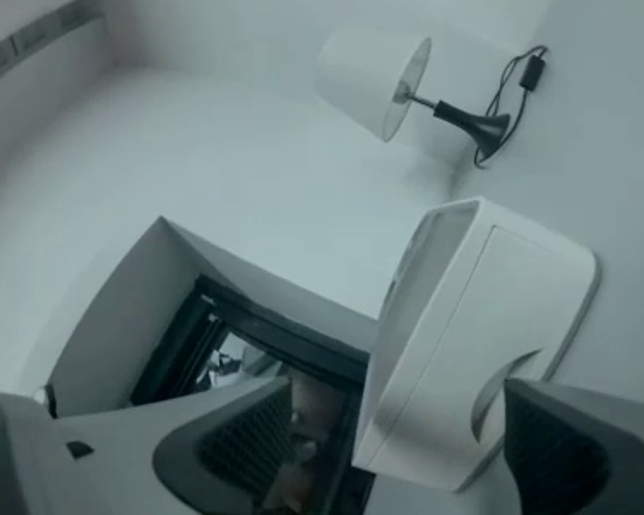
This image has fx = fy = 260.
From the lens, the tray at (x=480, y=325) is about 4.4 inches away.
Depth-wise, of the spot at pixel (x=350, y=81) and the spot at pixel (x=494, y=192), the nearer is the spot at pixel (x=494, y=192).
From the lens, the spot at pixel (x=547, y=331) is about 3.9 inches away.
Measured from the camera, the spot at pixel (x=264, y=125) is 30.3 inches away.
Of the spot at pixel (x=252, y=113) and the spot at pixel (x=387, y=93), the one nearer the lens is the spot at pixel (x=387, y=93).
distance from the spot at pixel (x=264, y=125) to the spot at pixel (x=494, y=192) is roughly 27.6 inches
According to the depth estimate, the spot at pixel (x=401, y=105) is 17.6 inches from the camera.
